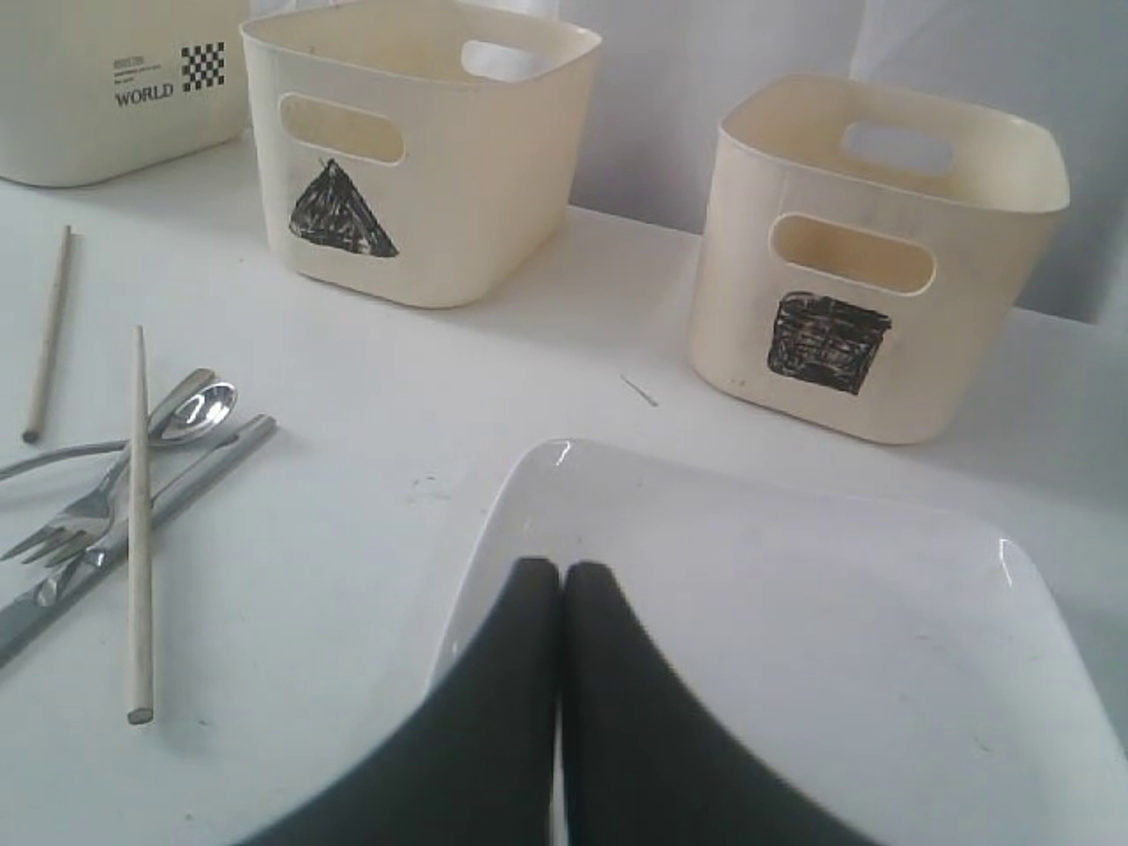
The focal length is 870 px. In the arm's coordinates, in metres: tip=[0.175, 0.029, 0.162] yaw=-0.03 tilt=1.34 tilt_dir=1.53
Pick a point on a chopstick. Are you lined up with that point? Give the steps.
Chopstick: at (138, 714)
Where the gripper would land if lowered straight down: below the picture
Offset right in the picture ≈ -0.126 m
Offset up in the picture ≈ 0.100 m
Picture right, in the arm's axes = (cos(yaw), sin(yaw)) = (cos(-0.03), sin(-0.03)) = (1.000, -0.030)
Picture up, in the arm's axes = (-sin(yaw), cos(yaw)) = (0.030, 1.000)
Move = offset right * picture right + offset up * picture up = -0.126 * (1.000, -0.030) + 0.100 * (0.030, 1.000) = (-0.123, 0.104) m
Target = tip + move = (0.175, 0.029) + (-0.123, 0.104) = (0.052, 0.133) m
Distance to move = sqrt((-0.123)^2 + 0.104^2) = 0.161 m
Lined up (within 0.02 m)? 0.161 >= 0.02, so no
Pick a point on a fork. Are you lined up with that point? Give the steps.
Fork: at (83, 520)
Where the gripper would land if lowered straight down: below the picture
Offset right in the picture ≈ -0.182 m
Offset up in the picture ≈ 0.187 m
Picture right, in the arm's axes = (cos(yaw), sin(yaw)) = (cos(-0.03), sin(-0.03)) = (1.000, -0.030)
Picture up, in the arm's axes = (-sin(yaw), cos(yaw)) = (0.030, 1.000)
Move = offset right * picture right + offset up * picture up = -0.182 * (1.000, -0.030) + 0.187 * (0.030, 1.000) = (-0.176, 0.192) m
Target = tip + move = (0.175, 0.029) + (-0.176, 0.192) = (-0.001, 0.221) m
Distance to move = sqrt((-0.176)^2 + 0.192^2) = 0.260 m
Lined up (within 0.02 m)? 0.260 >= 0.02, so no
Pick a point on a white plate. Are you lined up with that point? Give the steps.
White plate: at (878, 644)
Where the gripper would land if lowered straight down: below the picture
Offset right in the picture ≈ 0.147 m
Offset up in the picture ≈ 0.157 m
Picture right, in the arm's axes = (cos(yaw), sin(yaw)) = (cos(-0.03), sin(-0.03)) = (1.000, -0.030)
Picture up, in the arm's axes = (-sin(yaw), cos(yaw)) = (0.030, 1.000)
Move = offset right * picture right + offset up * picture up = 0.147 * (1.000, -0.030) + 0.157 * (0.030, 1.000) = (0.152, 0.153) m
Target = tip + move = (0.175, 0.029) + (0.152, 0.153) = (0.327, 0.182) m
Distance to move = sqrt(0.152^2 + 0.153^2) = 0.216 m
Lined up (within 0.02 m)? 0.216 >= 0.02, so no
